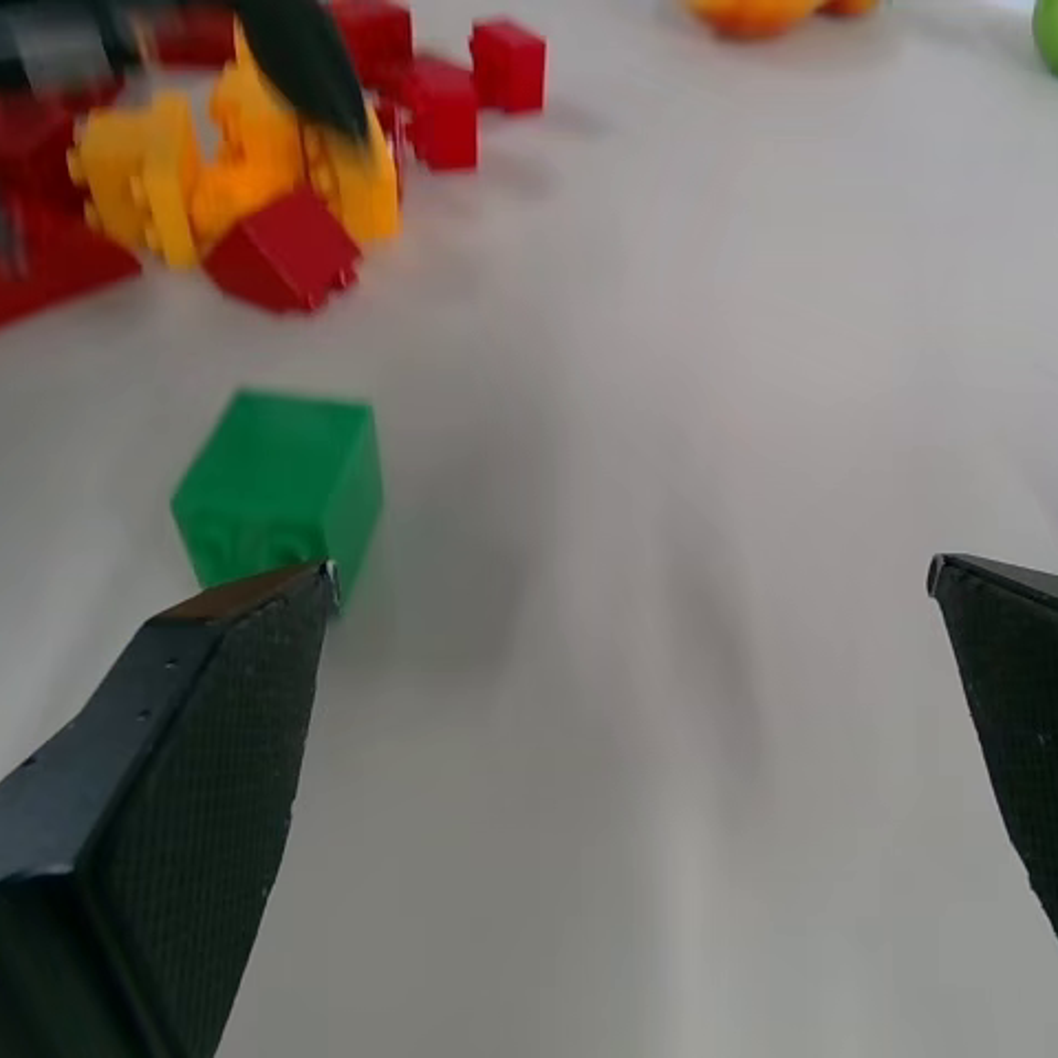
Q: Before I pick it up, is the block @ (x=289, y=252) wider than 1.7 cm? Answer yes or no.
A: Yes
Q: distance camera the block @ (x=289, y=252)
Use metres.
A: Somewhere near 0.251 m.
